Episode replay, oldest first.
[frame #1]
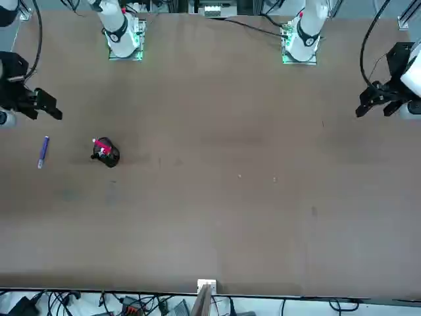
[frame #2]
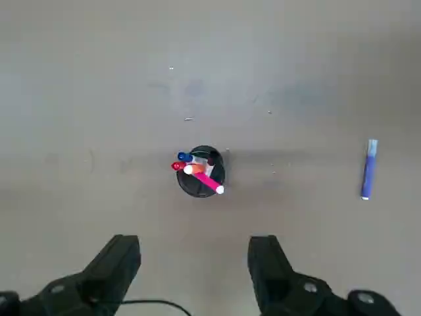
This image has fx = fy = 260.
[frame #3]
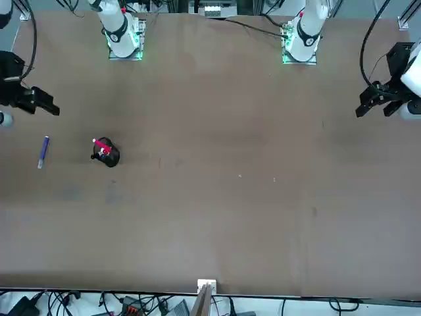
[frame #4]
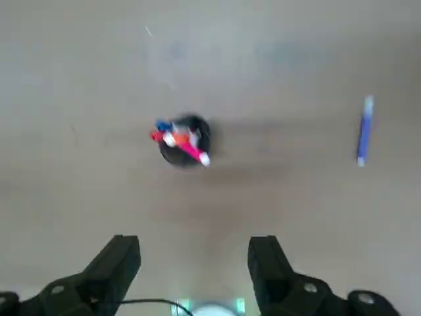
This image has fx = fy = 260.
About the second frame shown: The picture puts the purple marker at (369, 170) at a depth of 0.551m.
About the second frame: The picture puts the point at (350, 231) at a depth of 0.581m.
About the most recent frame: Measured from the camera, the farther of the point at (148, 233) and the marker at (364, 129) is the point at (148, 233).
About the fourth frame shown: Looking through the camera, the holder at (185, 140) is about 0.436m away.
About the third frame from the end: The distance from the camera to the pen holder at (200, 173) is 0.466m.
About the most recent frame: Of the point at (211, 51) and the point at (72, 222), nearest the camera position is the point at (211, 51).
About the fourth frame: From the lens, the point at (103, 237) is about 0.616m away.
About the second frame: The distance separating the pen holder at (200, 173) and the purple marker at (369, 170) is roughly 0.376m.
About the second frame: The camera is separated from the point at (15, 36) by 0.530m.
